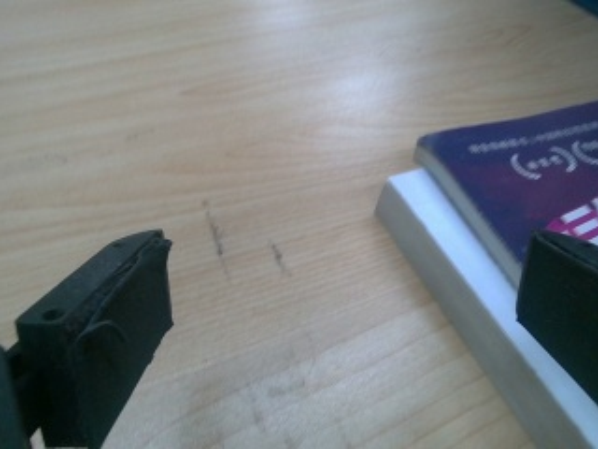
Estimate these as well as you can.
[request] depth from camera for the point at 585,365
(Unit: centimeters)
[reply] 6.7 cm.
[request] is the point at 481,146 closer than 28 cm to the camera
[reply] Yep.
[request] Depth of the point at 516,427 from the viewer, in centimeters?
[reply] 13.0 cm.
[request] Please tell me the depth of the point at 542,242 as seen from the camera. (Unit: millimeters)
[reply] 76 mm.
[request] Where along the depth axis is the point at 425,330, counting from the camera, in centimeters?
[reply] 14.8 cm.
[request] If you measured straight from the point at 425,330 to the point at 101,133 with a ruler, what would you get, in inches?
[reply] 6.9 in.
